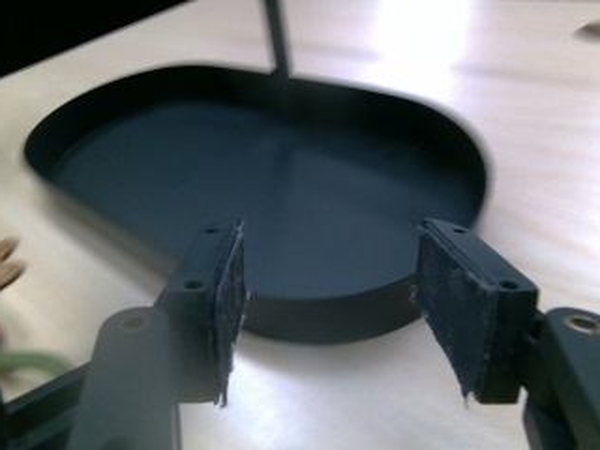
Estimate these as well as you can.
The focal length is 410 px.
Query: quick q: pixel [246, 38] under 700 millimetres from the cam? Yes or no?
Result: yes
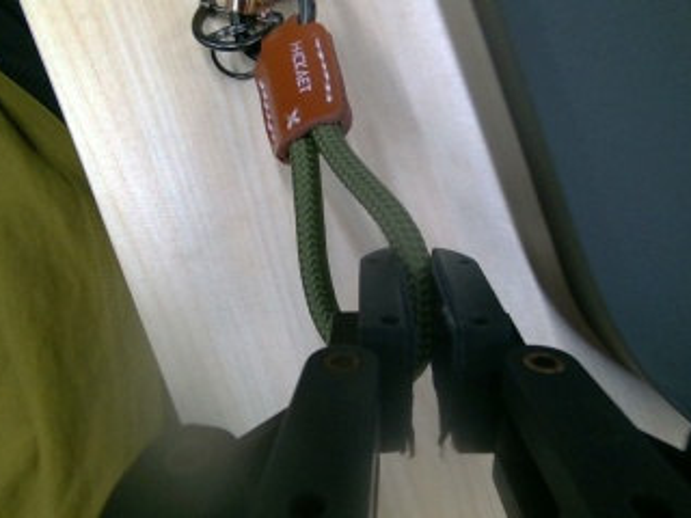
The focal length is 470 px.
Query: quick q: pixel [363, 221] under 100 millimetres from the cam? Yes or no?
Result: no
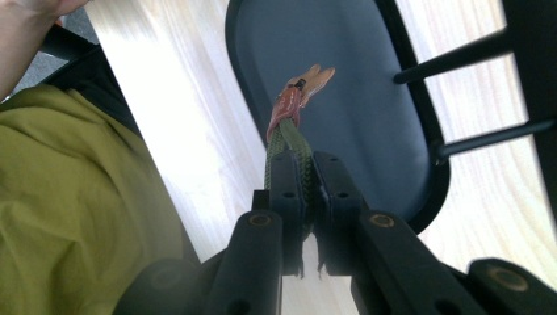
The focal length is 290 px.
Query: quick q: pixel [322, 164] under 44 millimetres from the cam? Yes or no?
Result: no
